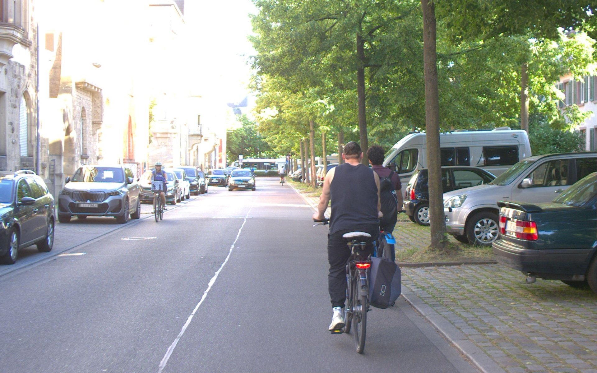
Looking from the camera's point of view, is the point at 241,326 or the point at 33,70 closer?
the point at 241,326

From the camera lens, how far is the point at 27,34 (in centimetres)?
3073

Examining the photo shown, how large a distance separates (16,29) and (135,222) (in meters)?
6.47

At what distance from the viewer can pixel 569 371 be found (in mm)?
8019

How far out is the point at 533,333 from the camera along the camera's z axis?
9.87 m

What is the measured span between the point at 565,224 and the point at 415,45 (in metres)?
16.2

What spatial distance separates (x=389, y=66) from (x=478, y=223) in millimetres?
11098

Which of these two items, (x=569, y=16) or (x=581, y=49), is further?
(x=581, y=49)

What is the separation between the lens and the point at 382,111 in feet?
94.2

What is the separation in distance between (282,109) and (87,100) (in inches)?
914

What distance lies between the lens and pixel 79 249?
20.5 meters

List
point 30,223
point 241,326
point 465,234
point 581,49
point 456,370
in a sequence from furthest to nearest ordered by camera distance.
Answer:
point 581,49, point 465,234, point 30,223, point 241,326, point 456,370

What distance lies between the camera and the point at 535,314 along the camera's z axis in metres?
11.0

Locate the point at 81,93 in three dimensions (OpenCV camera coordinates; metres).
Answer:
(-8.52, -3.52, 42.13)

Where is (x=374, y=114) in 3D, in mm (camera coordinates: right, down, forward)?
(2132, -1854, 29237)

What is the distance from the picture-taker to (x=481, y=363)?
334 inches

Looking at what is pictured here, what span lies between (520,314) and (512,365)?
293 centimetres

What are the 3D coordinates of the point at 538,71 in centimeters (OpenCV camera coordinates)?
(861, -394, 3789)

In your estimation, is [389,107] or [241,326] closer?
[241,326]

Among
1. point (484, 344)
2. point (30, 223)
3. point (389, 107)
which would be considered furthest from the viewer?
point (389, 107)

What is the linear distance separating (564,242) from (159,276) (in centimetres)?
613

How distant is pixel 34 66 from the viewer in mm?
34042

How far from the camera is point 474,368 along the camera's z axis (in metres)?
8.32
